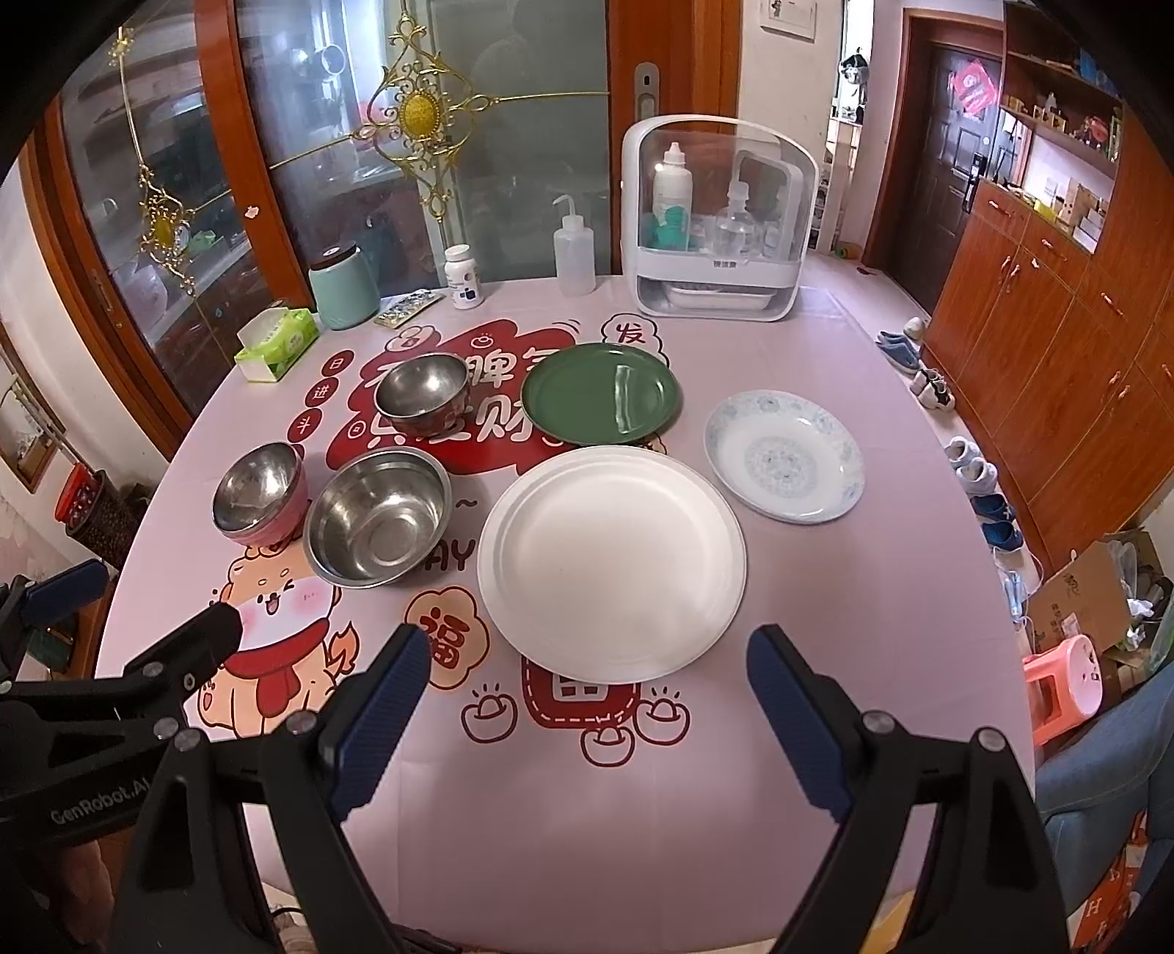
For my lab report, what is the width of the white plate seen at (609, 558)? Answer in a sentence.
=> Edge to edge, the white plate seen at (609, 558) spans 22.8 cm.
Using depth, how far is the green plate seen at (588, 395) from the white plate seen at (609, 558)? Answer in a sentence.
=> Going straight from the green plate seen at (588, 395) to the white plate seen at (609, 558) covers 20.6 cm.
What's the spatial distance between the smaller steel bowl seen at (422, 395) and the pink cloth seen at (540, 813)? Answer in a sentence.
=> A straight line from the smaller steel bowl seen at (422, 395) to the pink cloth seen at (540, 813) would be 43.7 cm long.
